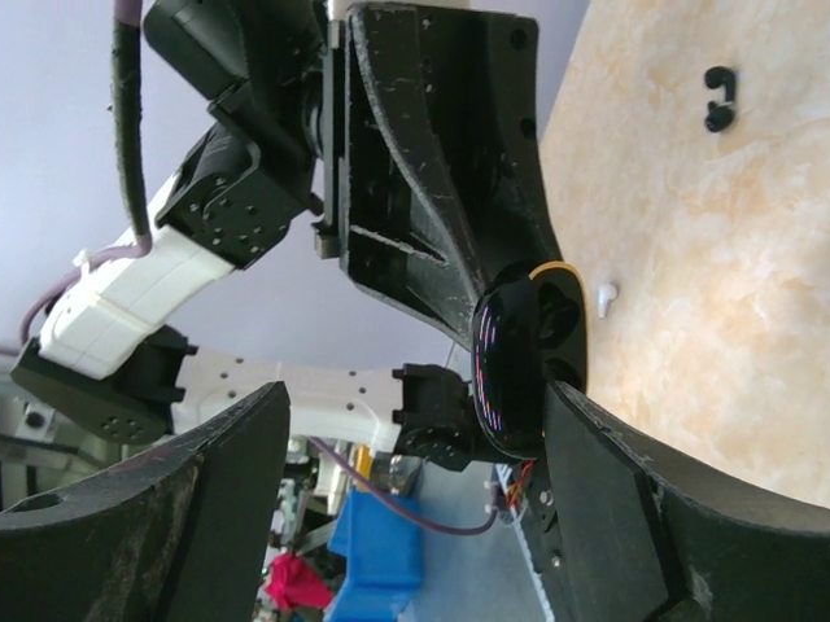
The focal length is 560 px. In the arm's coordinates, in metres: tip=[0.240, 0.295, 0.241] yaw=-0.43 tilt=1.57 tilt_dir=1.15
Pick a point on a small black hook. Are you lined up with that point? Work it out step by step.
Small black hook: at (719, 74)
Where the gripper would land if lowered straight down: right of the image
Offset right in the image ≈ 0.009 m, ignoring height (the point only appears left of the landing spot because of the viewpoint)
Offset up in the image ≈ 0.291 m
Image right, in the arm's axes = (cos(yaw), sin(yaw)) = (cos(-0.43), sin(-0.43)) = (0.909, -0.417)
Image up, in the arm's axes = (-sin(yaw), cos(yaw)) = (0.417, 0.909)
Move = offset right × image right + offset up × image up = 0.009 × (0.909, -0.417) + 0.291 × (0.417, 0.909) = (0.130, 0.261) m
New position = tip + move = (0.240, 0.295) + (0.130, 0.261) = (0.370, 0.556) m
Distance to move = √(0.130² + 0.261²) = 0.292 m
Lined up (within 0.02 m)? 0.292 ≥ 0.02, so no
